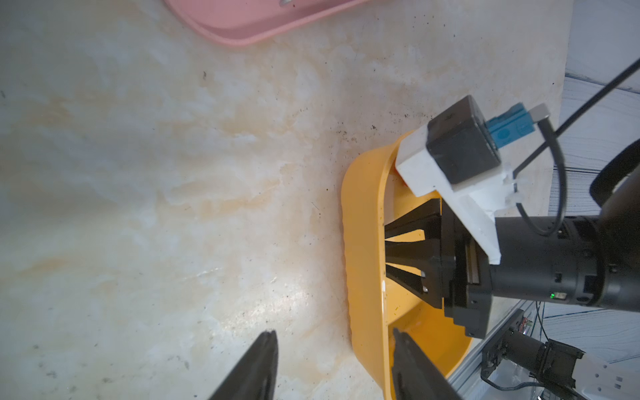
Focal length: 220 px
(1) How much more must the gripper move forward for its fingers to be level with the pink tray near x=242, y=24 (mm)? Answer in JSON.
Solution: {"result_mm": 116}
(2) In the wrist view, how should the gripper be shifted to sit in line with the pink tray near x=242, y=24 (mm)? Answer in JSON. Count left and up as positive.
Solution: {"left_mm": 53, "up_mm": 122}
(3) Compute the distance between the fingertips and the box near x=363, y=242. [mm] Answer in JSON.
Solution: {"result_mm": 89}
